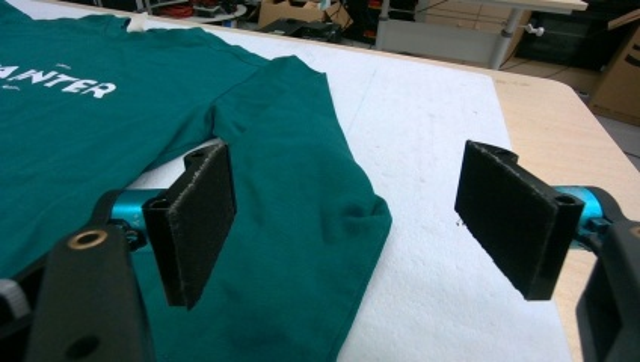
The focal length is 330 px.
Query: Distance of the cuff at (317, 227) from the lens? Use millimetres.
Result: 162
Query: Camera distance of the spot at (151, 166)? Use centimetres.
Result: 20.1
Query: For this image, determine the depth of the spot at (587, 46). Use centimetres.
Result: 186.0
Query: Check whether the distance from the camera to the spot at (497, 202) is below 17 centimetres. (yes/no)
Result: yes
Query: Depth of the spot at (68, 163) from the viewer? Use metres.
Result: 0.195
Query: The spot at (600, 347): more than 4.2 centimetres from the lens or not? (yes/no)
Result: yes
